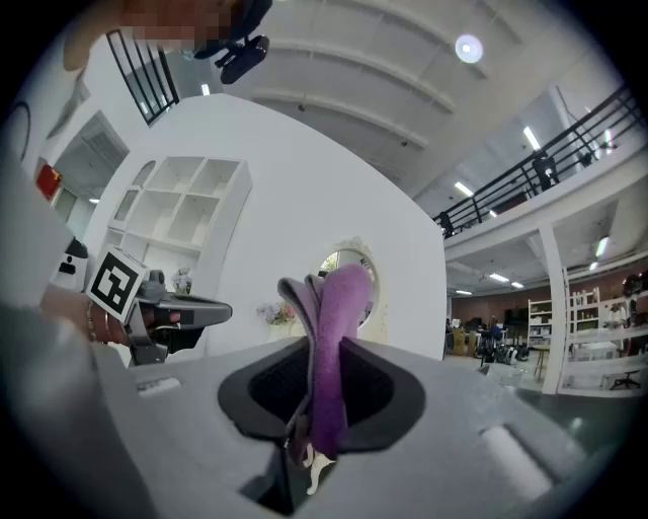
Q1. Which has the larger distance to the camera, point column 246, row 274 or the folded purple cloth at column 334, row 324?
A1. Point column 246, row 274

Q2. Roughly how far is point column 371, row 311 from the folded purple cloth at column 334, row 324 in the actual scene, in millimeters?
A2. 1070 millimeters

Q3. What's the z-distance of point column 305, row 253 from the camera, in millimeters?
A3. 1038 millimeters

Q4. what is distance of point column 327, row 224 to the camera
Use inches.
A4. 44.3 inches

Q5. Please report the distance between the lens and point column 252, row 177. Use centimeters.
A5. 109.2 centimeters

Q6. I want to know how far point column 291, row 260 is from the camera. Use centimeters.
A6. 101.0 centimeters

